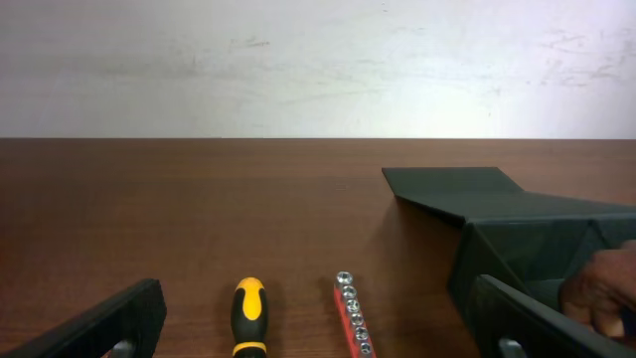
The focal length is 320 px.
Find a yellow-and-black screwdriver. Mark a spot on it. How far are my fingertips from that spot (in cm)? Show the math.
Where the fingertips would meet: pixel (316, 294), depth: about 9.5 cm
Yellow-and-black screwdriver: pixel (248, 321), depth: about 25.2 cm
Ahead = object depth - fingertip depth = 25.2 - 9.5 = 15.7 cm
Right of the fingertips: about -5.5 cm
Down from the fingertips: about 7.7 cm
Total distance = sqrt(ahead^2 + right^2 + down^2) = sqrt(15.7^2 + (-5.5)^2 + 7.7^2) = 18.3 cm
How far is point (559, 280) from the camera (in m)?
0.346
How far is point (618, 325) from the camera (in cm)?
22.2
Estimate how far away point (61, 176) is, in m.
0.474
